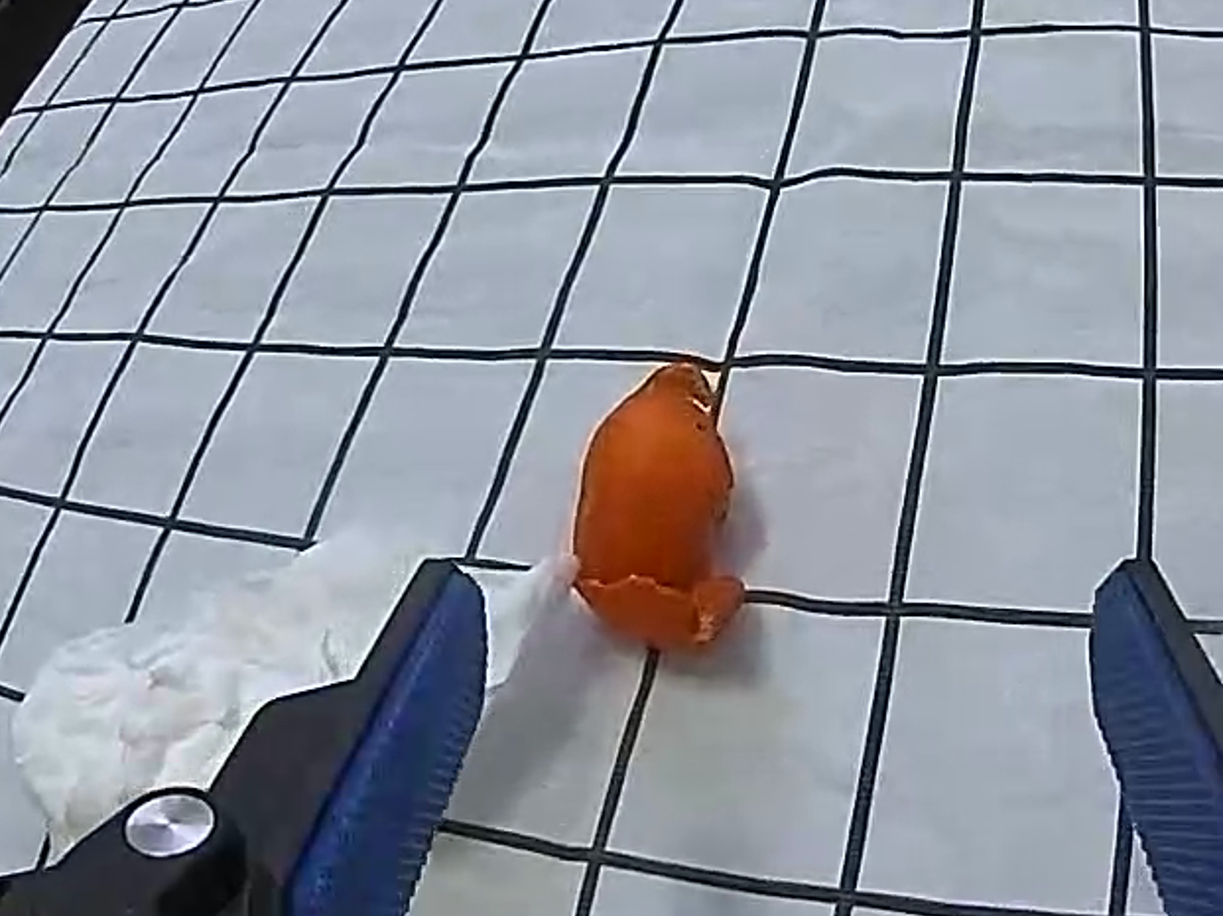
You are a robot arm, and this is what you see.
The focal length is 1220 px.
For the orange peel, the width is 2.5 centimeters.
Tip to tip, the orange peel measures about 4.5 centimeters.
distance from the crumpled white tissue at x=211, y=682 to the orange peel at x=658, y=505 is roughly 8.4 centimeters
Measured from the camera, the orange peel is 18.6 centimeters away.
